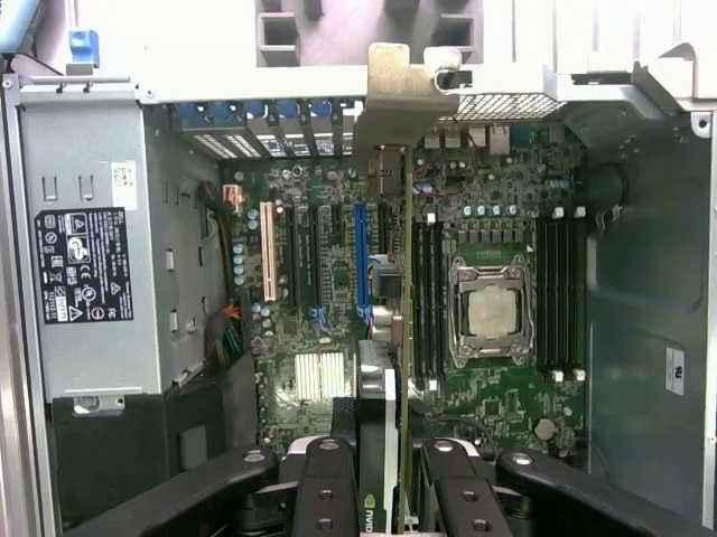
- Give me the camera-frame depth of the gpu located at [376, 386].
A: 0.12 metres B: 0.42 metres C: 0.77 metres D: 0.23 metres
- A: 0.12 metres
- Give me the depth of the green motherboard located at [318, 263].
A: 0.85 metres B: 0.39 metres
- B: 0.39 metres
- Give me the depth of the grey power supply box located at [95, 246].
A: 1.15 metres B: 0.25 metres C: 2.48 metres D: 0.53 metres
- B: 0.25 metres
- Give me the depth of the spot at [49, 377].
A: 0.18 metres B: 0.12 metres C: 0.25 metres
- C: 0.25 metres
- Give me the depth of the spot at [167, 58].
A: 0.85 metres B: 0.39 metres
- B: 0.39 metres
